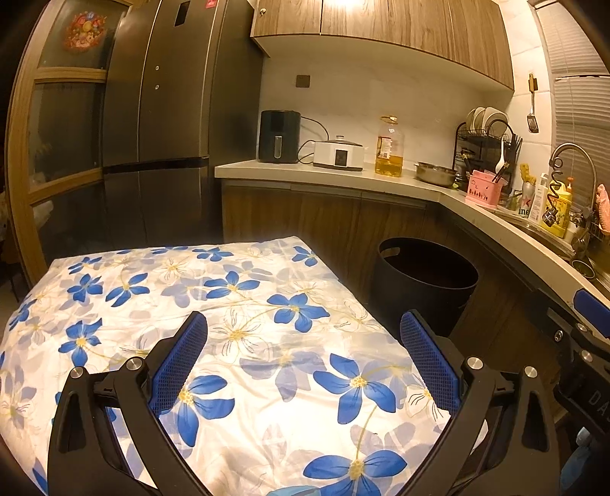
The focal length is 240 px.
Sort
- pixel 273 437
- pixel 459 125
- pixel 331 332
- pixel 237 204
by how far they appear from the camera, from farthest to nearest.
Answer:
1. pixel 459 125
2. pixel 237 204
3. pixel 331 332
4. pixel 273 437

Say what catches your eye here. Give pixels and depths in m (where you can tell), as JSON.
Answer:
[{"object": "blue-flowered cloth", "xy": [267, 305], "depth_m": 0.366}, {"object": "bin", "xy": [427, 282]}]

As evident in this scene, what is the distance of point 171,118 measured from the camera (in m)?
0.739

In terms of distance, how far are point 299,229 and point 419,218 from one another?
1.729 ft

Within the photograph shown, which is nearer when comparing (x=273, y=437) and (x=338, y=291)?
(x=273, y=437)

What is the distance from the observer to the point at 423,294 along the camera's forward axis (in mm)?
340

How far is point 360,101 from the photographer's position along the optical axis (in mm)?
1211

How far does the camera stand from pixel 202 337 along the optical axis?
0.339 feet

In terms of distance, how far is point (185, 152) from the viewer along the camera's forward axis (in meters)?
0.798

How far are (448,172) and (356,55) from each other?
876 millimetres

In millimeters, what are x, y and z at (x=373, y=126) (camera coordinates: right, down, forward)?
(426, -756, 1264)

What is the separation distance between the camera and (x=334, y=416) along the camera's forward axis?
210mm

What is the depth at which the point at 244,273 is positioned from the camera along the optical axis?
1.504 ft

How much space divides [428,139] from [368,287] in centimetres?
102.2

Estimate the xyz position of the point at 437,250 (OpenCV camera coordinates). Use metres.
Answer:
(0.319, 0.003, 0.501)

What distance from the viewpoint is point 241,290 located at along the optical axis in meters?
0.396

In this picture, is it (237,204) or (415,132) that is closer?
(237,204)

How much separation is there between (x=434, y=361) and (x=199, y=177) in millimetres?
951
